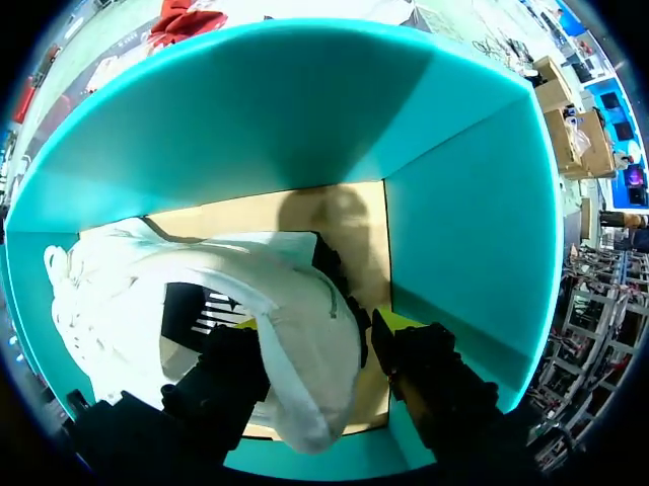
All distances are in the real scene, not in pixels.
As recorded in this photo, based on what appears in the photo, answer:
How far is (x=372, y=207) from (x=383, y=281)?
61 mm

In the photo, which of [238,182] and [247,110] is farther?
[238,182]

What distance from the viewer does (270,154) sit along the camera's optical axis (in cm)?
8.0

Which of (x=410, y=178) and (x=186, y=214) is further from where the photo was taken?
(x=186, y=214)

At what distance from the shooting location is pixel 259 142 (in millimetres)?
67

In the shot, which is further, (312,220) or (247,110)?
(312,220)

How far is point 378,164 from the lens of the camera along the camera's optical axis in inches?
4.50

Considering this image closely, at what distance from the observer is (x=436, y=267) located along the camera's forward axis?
0.104m

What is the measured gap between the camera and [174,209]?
0.450ft

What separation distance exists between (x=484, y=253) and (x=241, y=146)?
9.9 centimetres

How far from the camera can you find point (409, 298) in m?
0.139

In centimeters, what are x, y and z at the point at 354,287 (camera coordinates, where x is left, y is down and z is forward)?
(-1.9, 4.2, 16.4)

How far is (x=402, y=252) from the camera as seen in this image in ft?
0.477

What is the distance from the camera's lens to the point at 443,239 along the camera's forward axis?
9.5cm

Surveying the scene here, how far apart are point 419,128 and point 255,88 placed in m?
0.058

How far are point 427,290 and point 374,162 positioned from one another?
7.9 centimetres

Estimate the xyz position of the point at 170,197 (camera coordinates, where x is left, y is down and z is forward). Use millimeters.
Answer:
(100, -22, 108)

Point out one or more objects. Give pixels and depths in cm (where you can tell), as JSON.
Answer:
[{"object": "shoe", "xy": [303, 365]}, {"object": "shoebox", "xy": [460, 203], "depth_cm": 7.9}]
